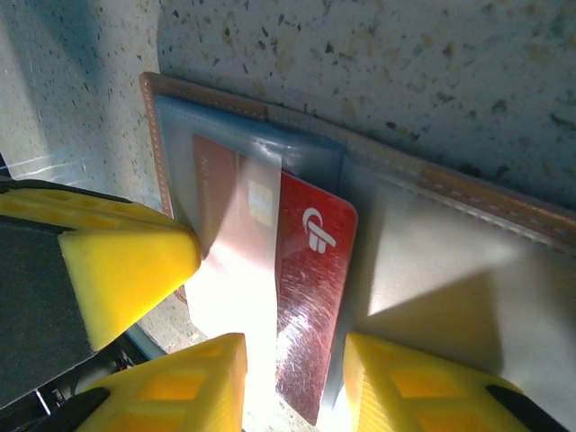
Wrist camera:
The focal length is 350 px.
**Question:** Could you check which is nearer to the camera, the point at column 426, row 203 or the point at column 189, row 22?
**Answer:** Should be the point at column 426, row 203.

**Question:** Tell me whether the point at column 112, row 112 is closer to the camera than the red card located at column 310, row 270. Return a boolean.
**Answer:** False

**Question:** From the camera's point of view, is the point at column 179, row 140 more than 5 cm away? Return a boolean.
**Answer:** True

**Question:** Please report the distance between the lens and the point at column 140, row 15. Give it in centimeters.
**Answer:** Its depth is about 11.4 cm.

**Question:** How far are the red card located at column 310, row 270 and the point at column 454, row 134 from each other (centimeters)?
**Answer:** Approximately 4.3 cm.

